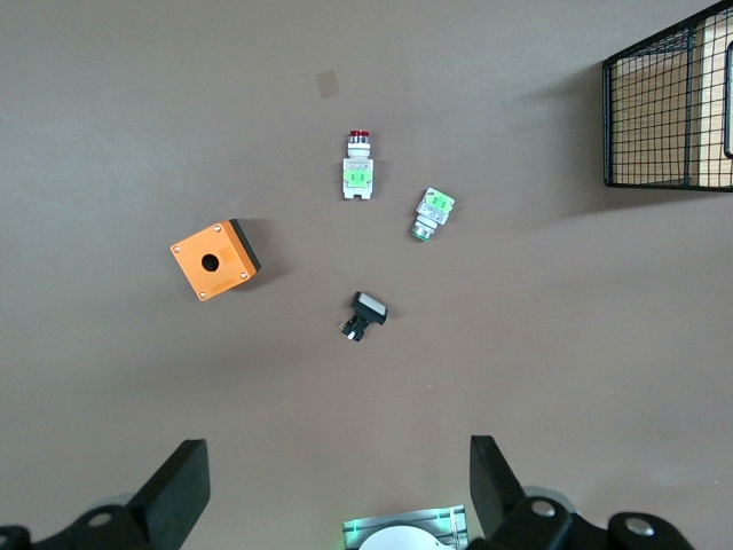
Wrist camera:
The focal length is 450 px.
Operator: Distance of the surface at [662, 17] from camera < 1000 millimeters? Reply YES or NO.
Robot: YES
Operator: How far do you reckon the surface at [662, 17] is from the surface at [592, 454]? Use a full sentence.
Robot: In the real scene, the surface at [662, 17] and the surface at [592, 454] are separated by 603 millimeters, point to point.
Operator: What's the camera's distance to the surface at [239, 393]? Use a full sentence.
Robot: In camera coordinates, the surface at [239, 393] has a depth of 645 millimeters.
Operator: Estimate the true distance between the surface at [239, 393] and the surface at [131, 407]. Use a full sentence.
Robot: From the surface at [239, 393] to the surface at [131, 407] it is 163 millimeters.
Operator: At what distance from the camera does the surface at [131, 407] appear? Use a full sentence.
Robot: The camera sees the surface at [131, 407] at a depth of 648 millimeters.
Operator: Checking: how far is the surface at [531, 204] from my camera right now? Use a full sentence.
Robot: The surface at [531, 204] sits 588 millimeters from the camera.
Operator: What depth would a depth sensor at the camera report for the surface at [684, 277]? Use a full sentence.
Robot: Looking through the camera, the surface at [684, 277] is about 613 millimeters away.
